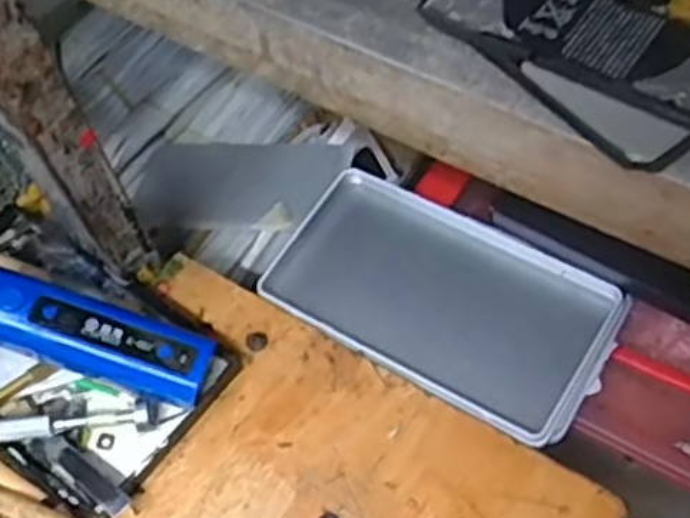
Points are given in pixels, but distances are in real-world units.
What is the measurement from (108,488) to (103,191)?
0.485 feet

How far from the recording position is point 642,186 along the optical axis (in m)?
0.23

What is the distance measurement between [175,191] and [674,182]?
1.503ft

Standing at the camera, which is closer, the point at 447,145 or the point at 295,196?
the point at 447,145

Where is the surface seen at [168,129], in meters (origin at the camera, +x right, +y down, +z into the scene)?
(-0.133, -0.097, 0.669)

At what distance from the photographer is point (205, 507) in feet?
1.39

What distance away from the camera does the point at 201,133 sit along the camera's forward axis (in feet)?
2.20

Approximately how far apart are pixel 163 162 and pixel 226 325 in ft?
0.71

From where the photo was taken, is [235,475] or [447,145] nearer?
[447,145]

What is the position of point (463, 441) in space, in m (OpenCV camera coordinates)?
(0.057, 0.089, 0.421)

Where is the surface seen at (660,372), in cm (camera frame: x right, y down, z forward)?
(16.6, 6.0, 45.3)

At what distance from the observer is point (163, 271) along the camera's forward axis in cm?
49.5

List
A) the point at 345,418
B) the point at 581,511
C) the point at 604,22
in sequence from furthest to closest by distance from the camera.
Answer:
the point at 345,418, the point at 581,511, the point at 604,22

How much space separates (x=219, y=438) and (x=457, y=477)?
0.12 metres

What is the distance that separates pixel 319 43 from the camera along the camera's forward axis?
0.27 meters

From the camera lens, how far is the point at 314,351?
458mm

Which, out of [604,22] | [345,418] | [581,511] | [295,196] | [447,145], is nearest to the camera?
[604,22]

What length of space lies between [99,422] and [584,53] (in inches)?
12.04

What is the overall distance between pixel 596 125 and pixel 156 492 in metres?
0.30

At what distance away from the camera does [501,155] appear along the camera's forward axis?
0.849 ft

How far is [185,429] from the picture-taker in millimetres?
440

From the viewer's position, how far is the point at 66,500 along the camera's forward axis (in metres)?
0.42

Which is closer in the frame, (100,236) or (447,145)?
(447,145)
